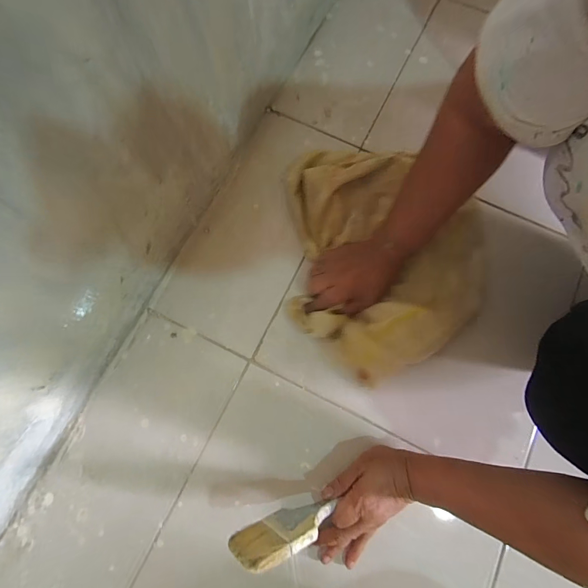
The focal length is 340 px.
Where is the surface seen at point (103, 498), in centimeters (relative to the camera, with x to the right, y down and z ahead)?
(-25.2, 27.0, 44.7)

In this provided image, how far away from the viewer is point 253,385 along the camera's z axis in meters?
0.48

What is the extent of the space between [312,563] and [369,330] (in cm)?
30.4

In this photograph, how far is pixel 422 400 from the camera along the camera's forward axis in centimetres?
48.0

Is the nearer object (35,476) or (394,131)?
(35,476)

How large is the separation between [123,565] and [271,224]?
0.50 meters

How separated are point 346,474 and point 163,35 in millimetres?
519

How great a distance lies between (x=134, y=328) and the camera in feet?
1.64

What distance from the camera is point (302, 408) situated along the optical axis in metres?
0.48

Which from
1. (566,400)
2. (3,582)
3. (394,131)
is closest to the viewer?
(566,400)

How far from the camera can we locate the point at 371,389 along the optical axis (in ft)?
1.57

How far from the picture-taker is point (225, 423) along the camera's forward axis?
469mm

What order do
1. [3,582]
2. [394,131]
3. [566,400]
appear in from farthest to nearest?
[394,131] > [3,582] > [566,400]

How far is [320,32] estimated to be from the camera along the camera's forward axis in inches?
25.59

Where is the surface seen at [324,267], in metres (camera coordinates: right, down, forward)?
(0.043, -0.038, 0.484)

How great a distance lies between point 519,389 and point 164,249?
555 mm

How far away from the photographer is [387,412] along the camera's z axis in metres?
0.47

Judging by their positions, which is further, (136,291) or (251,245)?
(251,245)

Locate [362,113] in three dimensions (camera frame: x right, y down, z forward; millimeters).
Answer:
(123, -325, 606)

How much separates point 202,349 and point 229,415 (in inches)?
3.97

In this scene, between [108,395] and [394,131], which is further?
[394,131]

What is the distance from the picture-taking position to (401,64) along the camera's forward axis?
649 millimetres

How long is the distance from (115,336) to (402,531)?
479 millimetres
